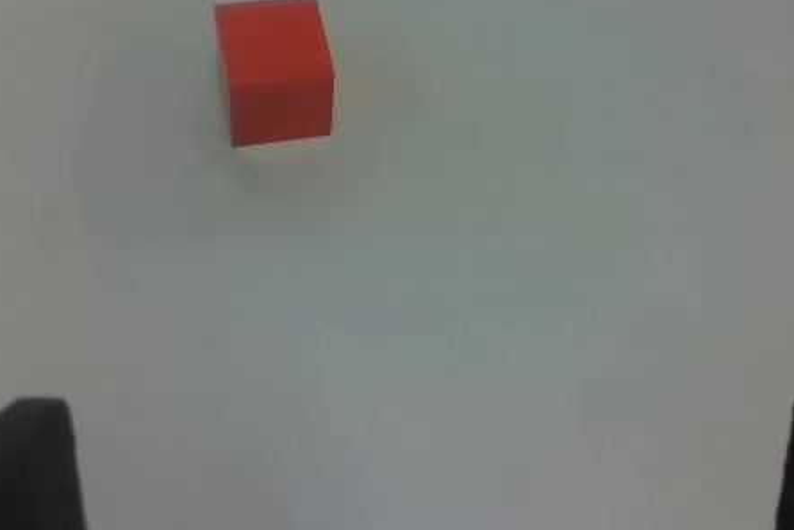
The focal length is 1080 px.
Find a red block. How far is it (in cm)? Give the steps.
Pixel: (272, 40)
Endpoints: (268, 0), (288, 140)
Apparent size = sqrt((288 - 268)**2 + (140 - 0)**2) = 141 px
Real size ~ 5.4 cm
Depth = focal length * real size / apparent size = 1080 * 5.4 / 141 = 41.4 cm
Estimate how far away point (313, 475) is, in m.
0.353
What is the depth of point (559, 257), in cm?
40.6
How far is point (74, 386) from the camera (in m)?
0.365
